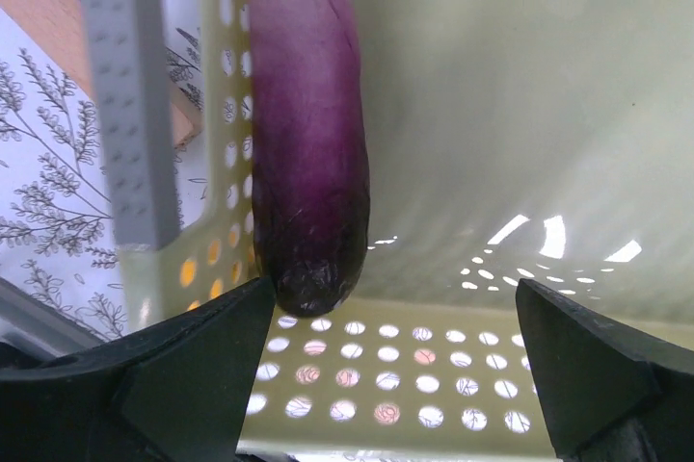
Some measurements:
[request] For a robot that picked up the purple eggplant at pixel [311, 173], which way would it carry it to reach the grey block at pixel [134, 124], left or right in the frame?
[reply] left
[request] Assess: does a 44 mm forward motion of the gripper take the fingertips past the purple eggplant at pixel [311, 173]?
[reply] yep
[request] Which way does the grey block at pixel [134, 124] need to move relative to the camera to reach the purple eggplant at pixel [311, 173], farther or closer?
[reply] farther
